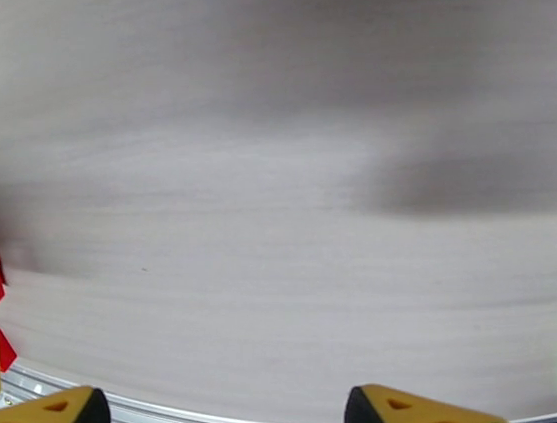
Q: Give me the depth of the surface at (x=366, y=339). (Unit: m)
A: ~0.159 metres
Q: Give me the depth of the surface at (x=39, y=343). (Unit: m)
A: ~0.231 metres
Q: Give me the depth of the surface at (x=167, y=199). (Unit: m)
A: ~0.143 metres
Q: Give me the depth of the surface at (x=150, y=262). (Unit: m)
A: ~0.162 metres
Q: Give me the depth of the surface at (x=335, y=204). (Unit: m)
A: ~0.130 metres
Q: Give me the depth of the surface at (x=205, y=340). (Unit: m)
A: ~0.181 metres
